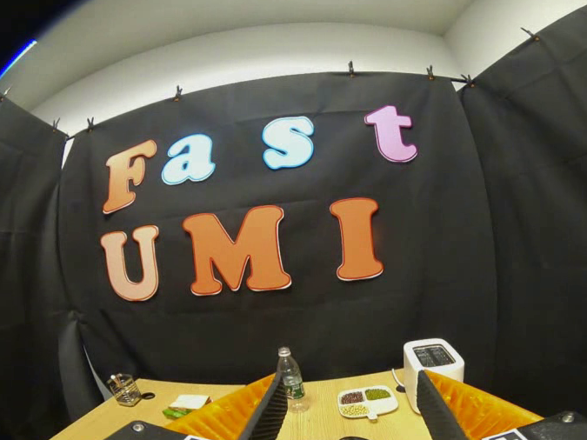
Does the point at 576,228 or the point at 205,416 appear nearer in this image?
the point at 205,416

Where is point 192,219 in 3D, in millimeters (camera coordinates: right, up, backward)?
(-365, 10, -968)

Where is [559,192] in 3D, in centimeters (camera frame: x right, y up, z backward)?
(80.5, 13.8, -57.3)

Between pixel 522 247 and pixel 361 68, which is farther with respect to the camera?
pixel 361 68

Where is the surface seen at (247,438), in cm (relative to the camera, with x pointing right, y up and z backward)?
(-2.5, -9.7, -7.9)

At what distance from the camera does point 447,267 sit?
86.7 centimetres

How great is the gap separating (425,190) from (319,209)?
0.398 meters

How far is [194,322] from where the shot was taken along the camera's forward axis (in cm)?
89.0

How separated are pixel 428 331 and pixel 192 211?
975 mm

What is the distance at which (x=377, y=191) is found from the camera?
94.9 cm

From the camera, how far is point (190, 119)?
42.62 inches

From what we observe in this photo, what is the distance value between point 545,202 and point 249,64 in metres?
1.521

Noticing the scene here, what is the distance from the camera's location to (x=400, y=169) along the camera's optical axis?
0.962 metres

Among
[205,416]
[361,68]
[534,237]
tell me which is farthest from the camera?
[361,68]

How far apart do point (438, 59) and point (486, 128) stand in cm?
73.0

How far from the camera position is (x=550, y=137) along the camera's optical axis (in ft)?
1.937

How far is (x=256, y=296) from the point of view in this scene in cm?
89.7

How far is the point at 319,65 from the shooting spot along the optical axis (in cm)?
125.6

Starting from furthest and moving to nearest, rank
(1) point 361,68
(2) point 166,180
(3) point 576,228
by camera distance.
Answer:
(1) point 361,68
(2) point 166,180
(3) point 576,228

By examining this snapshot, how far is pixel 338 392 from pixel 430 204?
2.570ft

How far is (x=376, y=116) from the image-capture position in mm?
1019

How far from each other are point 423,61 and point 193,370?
2016mm
